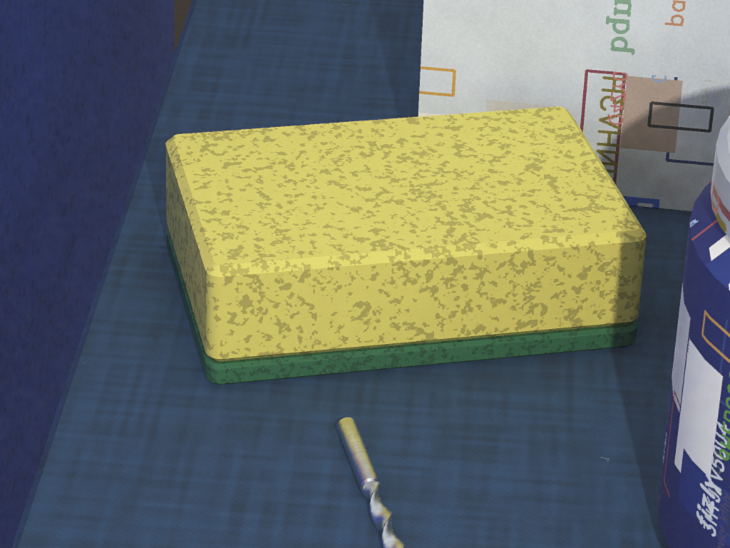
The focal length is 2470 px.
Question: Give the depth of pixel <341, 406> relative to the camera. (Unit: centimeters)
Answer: 58.9

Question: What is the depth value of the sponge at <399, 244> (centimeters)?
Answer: 59.0

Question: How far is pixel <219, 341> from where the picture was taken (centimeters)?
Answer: 58.7

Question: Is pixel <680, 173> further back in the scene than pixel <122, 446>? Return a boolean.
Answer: True

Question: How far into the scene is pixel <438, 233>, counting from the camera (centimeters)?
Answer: 59.5

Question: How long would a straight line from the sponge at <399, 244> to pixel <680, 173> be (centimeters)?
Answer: 11.2

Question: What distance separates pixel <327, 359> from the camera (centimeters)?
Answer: 59.7

